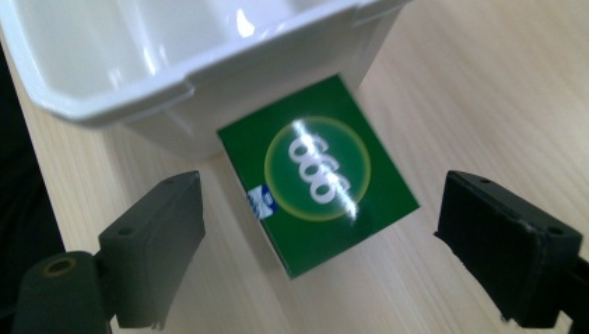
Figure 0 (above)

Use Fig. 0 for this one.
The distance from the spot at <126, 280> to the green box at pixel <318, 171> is 10 centimeters.
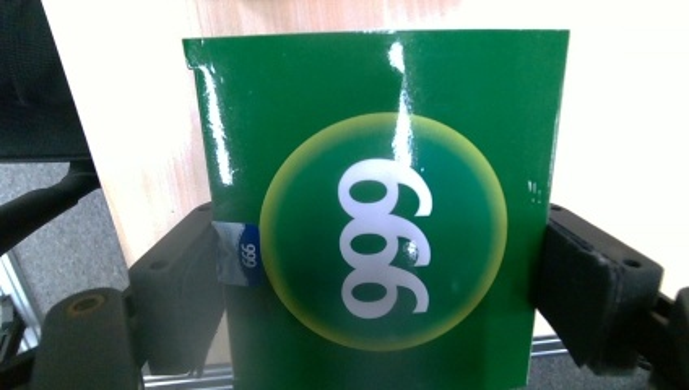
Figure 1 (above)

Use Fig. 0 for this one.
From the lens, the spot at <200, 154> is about 21 centimeters away.
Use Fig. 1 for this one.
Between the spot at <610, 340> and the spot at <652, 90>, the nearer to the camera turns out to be the spot at <610, 340>.
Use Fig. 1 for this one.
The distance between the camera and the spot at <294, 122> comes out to 7 centimeters.
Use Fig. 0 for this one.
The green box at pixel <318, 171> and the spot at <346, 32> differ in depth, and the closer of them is the spot at <346, 32>.
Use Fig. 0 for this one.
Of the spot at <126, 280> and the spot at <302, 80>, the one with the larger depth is the spot at <302, 80>.
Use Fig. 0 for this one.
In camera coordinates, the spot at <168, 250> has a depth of 7 centimeters.
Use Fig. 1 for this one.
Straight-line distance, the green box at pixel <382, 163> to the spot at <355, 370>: 5 centimeters.
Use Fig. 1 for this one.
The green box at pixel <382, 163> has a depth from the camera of 7 centimeters.
